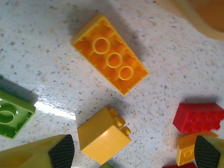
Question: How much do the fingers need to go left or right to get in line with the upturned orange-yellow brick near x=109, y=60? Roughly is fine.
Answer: The left/right gap between the gripper fingers and the upturned orange-yellow brick near x=109, y=60 measures 2 centimetres to the left.

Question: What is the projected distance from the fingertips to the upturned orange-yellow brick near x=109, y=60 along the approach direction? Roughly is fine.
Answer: Only counting the approach direction, the upturned orange-yellow brick near x=109, y=60 is forward of the fingertip plane by 7 centimetres.

